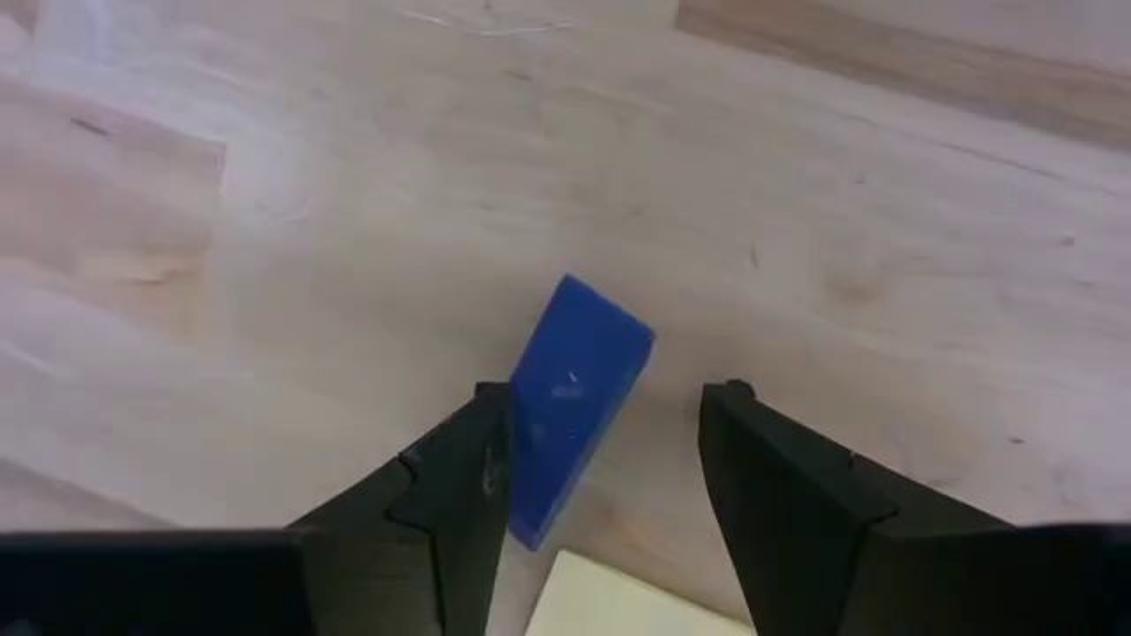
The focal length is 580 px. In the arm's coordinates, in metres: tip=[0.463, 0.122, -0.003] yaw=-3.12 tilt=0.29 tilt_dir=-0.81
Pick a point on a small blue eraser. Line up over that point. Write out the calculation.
Small blue eraser: pixel (575, 398)
Where the gripper would land: (618, 412)
Gap right in the picture ≈ -0.007 m
Gap up in the picture ≈ 0.003 m
Picture right, in the arm's axes = (cos(yaw), sin(yaw)) = (cos(-3.12), sin(-3.12)) = (-1.000, -0.022)
Picture up, in the arm's axes = (-sin(yaw), cos(yaw)) = (0.022, -1.000)
Move = gap right · picture right + gap up · picture up = -0.007 · (-1.000, -0.022) + 0.003 · (0.022, -1.000) = (0.007, -0.003) m
Goal = tip + move = (0.463, 0.122) + (0.007, -0.003) = (0.470, 0.119) m
Distance to move = √(0.007² + (-0.003)²) = 0.008 m
Lined up to begin with (within 0.02 m)? 0.008 < 0.02, so yes
